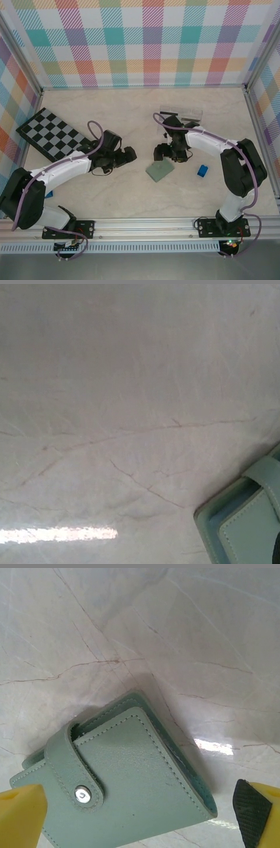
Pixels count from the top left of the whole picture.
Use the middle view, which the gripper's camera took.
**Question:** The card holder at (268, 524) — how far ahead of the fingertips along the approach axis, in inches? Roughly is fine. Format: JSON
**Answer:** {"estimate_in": 3}

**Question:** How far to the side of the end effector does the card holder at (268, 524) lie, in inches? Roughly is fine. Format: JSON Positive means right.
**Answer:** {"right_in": 4}

